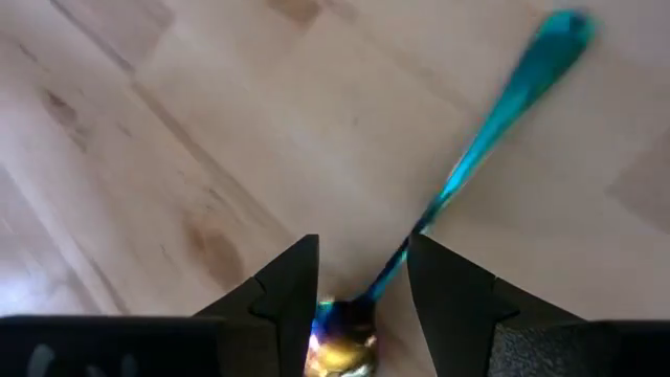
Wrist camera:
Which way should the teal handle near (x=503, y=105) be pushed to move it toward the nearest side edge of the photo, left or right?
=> right
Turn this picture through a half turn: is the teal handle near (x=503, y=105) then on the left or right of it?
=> left
